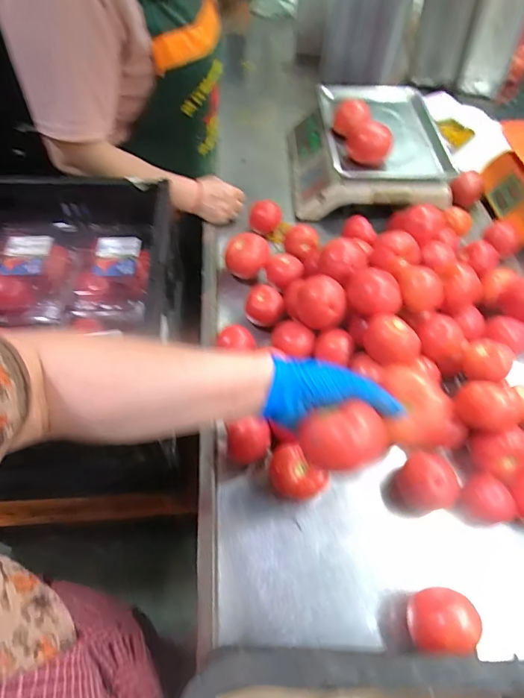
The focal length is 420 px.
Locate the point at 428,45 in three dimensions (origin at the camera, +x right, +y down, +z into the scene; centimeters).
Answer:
(42.5, -77.5, 107.1)

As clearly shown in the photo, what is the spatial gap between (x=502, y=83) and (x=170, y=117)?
964 millimetres

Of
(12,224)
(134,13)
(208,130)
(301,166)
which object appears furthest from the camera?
(301,166)

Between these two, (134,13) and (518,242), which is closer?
(134,13)

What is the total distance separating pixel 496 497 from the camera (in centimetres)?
55.3

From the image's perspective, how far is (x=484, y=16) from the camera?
1.011m

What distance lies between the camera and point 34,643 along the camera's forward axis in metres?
0.211

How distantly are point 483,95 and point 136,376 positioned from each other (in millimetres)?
1291

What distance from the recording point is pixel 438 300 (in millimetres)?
649

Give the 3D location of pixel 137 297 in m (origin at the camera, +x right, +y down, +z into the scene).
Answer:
(-0.182, -0.075, 0.614)

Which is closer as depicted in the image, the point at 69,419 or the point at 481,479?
the point at 69,419

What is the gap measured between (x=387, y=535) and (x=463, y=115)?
1.049 metres

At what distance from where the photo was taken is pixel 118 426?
0.355 m

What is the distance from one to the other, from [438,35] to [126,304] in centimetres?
105.4

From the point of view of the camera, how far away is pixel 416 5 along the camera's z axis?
0.985 meters

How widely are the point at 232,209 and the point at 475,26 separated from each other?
0.792 m

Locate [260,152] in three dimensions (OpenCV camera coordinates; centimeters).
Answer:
(-0.3, -52.2, 111.4)

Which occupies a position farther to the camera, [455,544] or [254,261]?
[254,261]

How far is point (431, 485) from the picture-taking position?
0.544 meters

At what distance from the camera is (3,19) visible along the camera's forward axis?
0.559m

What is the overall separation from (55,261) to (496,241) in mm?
817

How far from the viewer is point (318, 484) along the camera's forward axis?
21.68 inches

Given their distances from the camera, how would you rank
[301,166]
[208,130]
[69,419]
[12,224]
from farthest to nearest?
[301,166]
[208,130]
[12,224]
[69,419]
